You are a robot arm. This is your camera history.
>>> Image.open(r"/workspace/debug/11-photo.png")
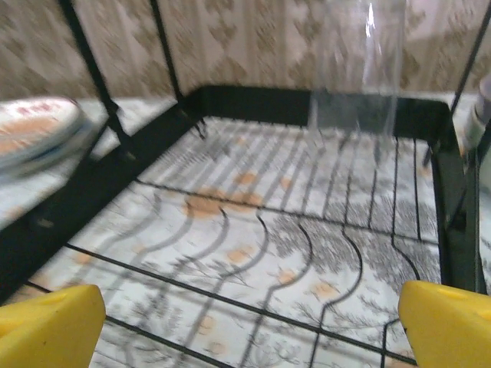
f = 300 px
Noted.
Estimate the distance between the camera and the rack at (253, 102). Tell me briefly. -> 36.9 cm.
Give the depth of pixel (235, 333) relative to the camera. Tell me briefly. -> 20.3 cm or so.
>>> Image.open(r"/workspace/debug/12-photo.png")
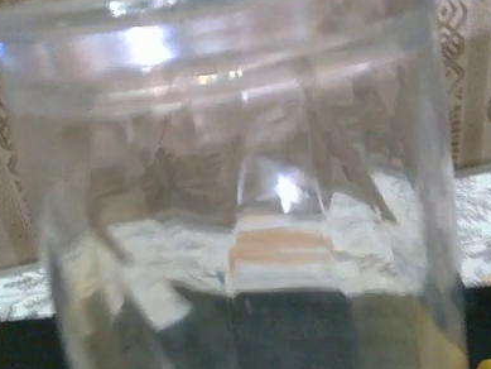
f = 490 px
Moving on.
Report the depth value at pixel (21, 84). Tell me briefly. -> Looks like 28.1 cm.
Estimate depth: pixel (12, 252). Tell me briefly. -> Estimated at 34.3 cm.
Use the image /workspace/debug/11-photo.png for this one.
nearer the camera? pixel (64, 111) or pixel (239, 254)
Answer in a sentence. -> I'd say pixel (239, 254).
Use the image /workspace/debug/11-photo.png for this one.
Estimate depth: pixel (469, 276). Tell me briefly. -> 16.9 cm, roughly.
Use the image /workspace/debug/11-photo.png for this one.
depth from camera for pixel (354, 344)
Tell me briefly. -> Close to 19.0 cm.
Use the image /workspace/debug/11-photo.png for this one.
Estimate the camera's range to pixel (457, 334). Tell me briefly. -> Roughly 7.0 cm.
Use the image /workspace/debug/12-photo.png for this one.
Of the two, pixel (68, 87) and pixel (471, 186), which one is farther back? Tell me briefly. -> Looks like pixel (471, 186).
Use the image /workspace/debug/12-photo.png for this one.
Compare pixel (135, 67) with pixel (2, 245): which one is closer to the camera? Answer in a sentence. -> That's pixel (135, 67).
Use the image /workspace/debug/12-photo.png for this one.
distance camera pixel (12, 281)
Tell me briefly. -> Roughly 30.1 cm from the viewpoint.
